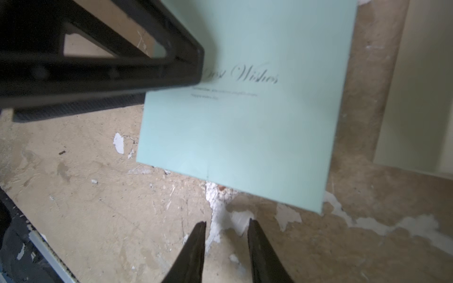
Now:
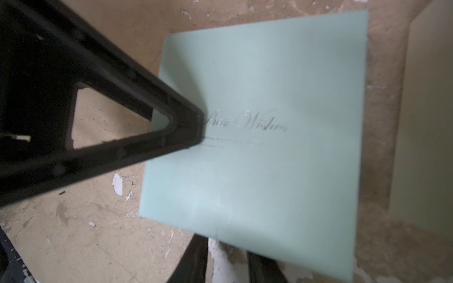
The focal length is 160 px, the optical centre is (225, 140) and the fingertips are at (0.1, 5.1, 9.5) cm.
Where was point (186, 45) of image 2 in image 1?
out of view
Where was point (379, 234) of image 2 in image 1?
[362, 182]
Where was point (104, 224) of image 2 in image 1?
[106, 180]
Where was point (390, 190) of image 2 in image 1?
[376, 144]
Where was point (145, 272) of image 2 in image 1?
[147, 222]
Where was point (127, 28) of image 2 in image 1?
out of view
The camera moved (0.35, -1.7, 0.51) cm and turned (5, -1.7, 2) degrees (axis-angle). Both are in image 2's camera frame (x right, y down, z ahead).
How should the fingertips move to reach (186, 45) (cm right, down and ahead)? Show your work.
Same point in image 1: out of view, so can't triangulate
Estimated depth ≈ 8.4 cm
Right of the camera ≈ -2.1 cm
Down from the camera ≈ -4.7 cm
From the fingertips = (right, down, depth) - fingertips = (-2.1, -4.7, 8.4) - (0.1, 5.1, 9.5) = (-2.2, -9.8, -1.1) cm
If I closed now, would that point be between the fingertips? no
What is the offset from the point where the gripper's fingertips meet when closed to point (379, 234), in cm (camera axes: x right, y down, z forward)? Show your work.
Same point in image 1: (362, 182)
Lens distortion: small
Without the rotation = (362, 182) rotated by (-5, 1.7, -2) degrees = (376, 193)
Parallax in y = 193 - 234 = -41 px
Pixels from centre = 193 - 140 = 53 px
Depth = (focal length * move down - pixels from centre * move ahead) / parallax = (160 * (-1.7) - 53 * 0.51) / (-41) = (-272 - 27.03) / (-41) = -299.03 / (-41) = 7.3 cm
Right of the camera ≈ 7.1 cm
Down from the camera ≈ 4.0 cm
From the fingertips = (right, down, depth) - fingertips = (7.1, 4.0, 7.3) - (0.1, 5.1, 9.5) = (7.0, -1.1, -2.2) cm
If I closed now, would that point be between the fingertips? no
